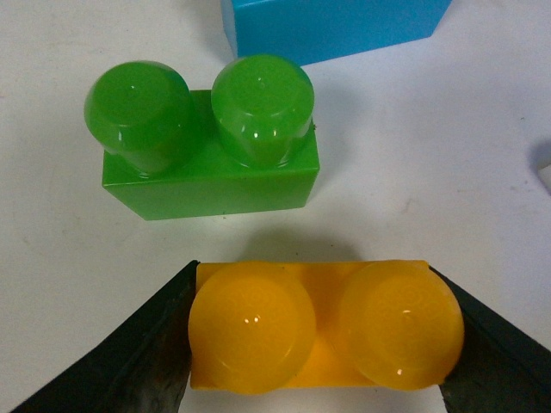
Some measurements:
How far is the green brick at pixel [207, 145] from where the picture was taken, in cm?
Approx. 9.7 cm
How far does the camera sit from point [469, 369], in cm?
Approx. 7.6 cm
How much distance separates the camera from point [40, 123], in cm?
Approx. 14.3 cm
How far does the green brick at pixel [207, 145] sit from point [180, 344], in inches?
Approx. 2.1 in
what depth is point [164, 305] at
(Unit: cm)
Approx. 7.8 cm
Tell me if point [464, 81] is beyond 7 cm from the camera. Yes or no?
Yes
